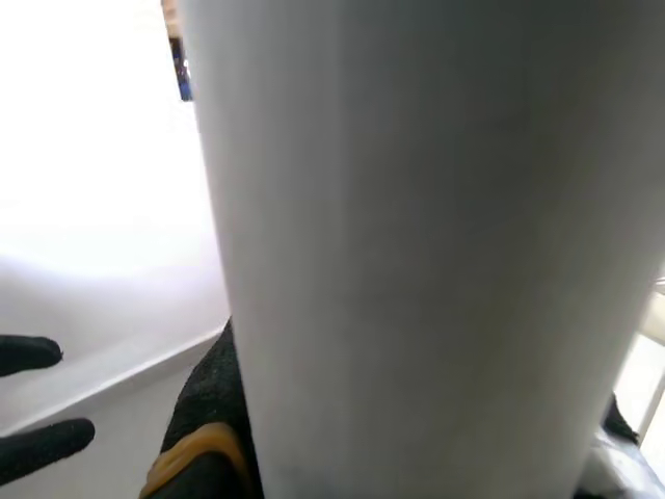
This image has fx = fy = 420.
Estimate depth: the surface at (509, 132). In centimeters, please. Approximately 4.4 cm.
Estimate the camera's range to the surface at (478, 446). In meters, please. The camera is 0.060 m from the surface at (478, 446).
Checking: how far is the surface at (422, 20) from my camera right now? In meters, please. Roughly 0.041 m from the viewpoint.
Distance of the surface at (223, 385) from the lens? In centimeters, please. About 6.7 cm.
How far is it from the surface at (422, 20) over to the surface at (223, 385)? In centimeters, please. Approximately 5.8 cm.
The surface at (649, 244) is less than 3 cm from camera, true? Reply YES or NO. NO
